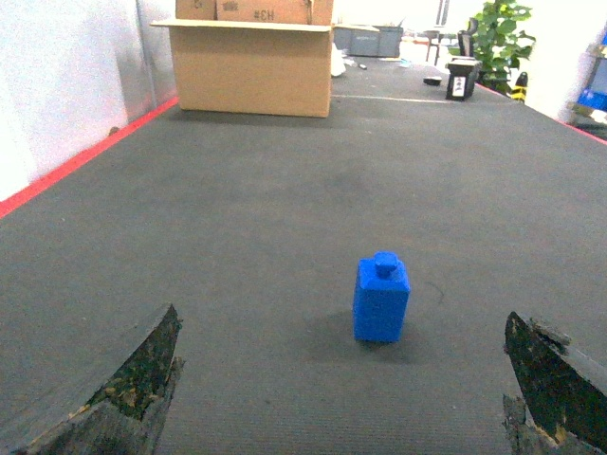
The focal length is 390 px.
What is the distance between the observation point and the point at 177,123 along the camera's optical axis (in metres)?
1.070

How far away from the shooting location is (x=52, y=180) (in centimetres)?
73.5

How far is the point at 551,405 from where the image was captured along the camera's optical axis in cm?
8.1

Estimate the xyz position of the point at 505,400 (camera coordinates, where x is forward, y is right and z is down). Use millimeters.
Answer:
(92, 47, 40)

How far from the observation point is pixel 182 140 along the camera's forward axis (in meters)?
0.945

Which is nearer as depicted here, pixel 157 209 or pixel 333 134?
pixel 157 209

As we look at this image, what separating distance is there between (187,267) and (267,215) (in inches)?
6.83

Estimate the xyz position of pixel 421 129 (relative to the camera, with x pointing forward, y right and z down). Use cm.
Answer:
(112.2, 32.1, -31.5)

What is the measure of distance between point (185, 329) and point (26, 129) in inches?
22.43

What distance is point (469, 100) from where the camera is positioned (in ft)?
5.072

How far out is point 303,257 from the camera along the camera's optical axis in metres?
0.518

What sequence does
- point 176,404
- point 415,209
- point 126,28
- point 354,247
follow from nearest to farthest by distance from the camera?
point 176,404
point 354,247
point 415,209
point 126,28

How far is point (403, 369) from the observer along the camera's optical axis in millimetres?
362

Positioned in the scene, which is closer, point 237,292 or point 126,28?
point 237,292

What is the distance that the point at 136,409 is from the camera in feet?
0.254

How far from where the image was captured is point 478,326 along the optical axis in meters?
0.414

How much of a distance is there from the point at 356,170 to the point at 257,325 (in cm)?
49.4

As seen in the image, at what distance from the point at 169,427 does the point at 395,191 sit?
0.549 m

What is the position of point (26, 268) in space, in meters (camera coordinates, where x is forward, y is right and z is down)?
(0.477, -0.357, 0.040)

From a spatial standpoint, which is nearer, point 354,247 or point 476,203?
point 354,247

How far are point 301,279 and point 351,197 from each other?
0.857ft

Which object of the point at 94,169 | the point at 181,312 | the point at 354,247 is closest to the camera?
the point at 181,312

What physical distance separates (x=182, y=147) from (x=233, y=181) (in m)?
0.249
